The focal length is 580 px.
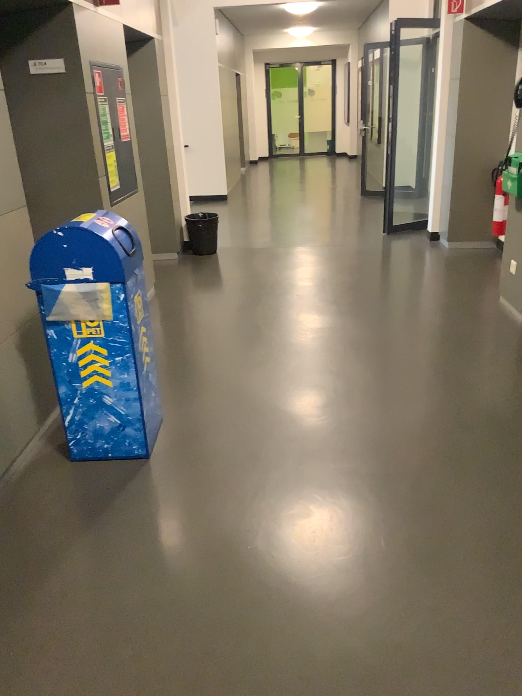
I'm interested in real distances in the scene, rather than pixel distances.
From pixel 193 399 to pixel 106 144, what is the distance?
1900 millimetres

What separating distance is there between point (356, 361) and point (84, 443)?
1.69 metres

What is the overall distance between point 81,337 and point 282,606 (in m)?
1.32

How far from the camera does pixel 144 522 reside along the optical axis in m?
2.25

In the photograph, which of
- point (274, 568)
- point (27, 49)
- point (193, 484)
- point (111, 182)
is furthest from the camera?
point (111, 182)

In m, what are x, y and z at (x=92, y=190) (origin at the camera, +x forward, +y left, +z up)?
(3.84, 1.11, 1.00)

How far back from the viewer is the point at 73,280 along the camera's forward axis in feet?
7.59

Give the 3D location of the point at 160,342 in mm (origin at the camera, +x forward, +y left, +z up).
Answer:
(3994, 687, -15)

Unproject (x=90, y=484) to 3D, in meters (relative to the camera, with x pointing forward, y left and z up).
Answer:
(2.50, 0.74, -0.62)

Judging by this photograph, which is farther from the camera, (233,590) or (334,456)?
(334,456)

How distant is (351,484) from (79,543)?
1098 mm

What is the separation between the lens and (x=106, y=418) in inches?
101

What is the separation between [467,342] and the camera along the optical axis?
12.2 ft

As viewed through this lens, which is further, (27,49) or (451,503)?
(27,49)

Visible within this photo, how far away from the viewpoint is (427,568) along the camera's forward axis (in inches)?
77.2

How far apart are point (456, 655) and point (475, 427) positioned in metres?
1.34

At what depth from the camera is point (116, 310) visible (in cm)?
245

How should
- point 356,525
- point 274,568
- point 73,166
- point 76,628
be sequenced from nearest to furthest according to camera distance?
point 76,628 < point 274,568 < point 356,525 < point 73,166

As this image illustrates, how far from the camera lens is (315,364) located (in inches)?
139

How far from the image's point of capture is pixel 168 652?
5.58ft

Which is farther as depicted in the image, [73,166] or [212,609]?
[73,166]

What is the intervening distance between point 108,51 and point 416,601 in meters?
3.64

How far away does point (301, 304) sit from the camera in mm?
4570
